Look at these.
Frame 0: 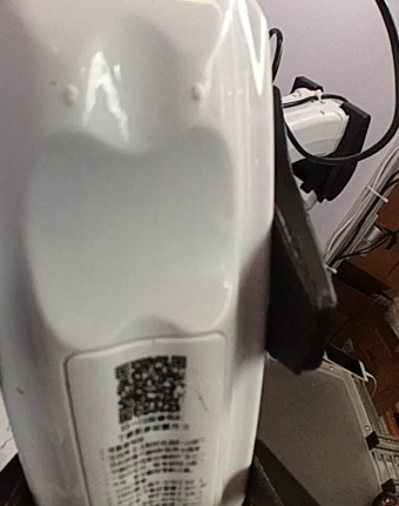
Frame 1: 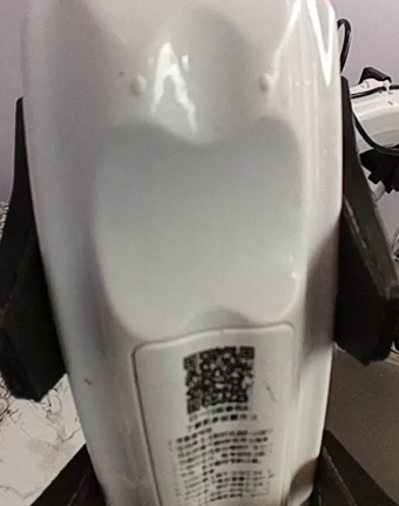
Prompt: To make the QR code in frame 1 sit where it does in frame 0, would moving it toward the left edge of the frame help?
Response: Yes

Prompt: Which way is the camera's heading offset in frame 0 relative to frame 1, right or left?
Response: Right

